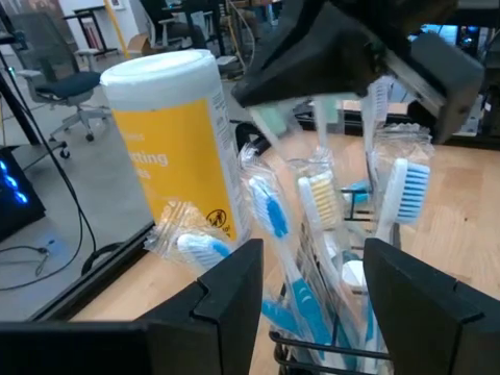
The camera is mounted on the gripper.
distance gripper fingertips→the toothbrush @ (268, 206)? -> 3.7cm
